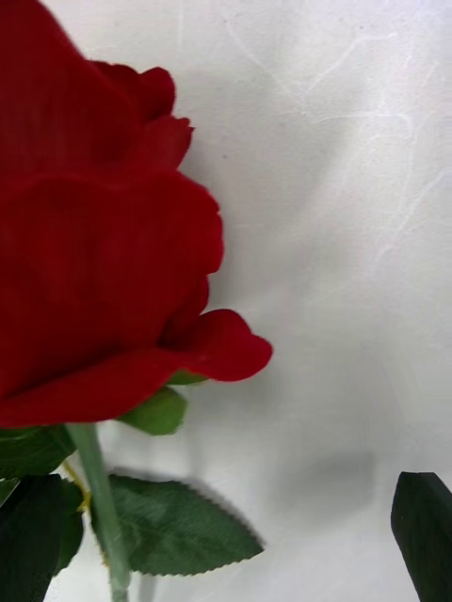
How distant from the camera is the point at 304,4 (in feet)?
0.275

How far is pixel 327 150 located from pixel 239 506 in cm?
11.5

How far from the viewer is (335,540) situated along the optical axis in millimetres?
123

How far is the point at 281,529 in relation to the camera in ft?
0.412

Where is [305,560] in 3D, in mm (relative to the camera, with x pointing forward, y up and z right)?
(128, -90, 29)

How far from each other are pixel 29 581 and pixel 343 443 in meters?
0.088

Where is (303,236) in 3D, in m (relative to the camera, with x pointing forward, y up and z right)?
(0.098, 0.017, 0.022)

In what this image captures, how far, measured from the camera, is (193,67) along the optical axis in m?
0.091

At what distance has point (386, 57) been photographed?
0.276 ft

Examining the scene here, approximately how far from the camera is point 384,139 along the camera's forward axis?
89 millimetres

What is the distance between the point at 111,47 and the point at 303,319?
8.7 cm

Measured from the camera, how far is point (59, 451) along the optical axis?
0.110 m

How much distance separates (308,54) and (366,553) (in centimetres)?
15.1

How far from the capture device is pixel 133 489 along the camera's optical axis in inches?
4.90

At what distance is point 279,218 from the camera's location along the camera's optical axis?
0.098 metres

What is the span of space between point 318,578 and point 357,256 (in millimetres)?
114

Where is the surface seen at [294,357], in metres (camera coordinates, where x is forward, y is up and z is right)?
(0.108, -0.016, 0.021)

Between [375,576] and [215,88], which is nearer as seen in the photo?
[215,88]

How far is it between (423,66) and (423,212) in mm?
33
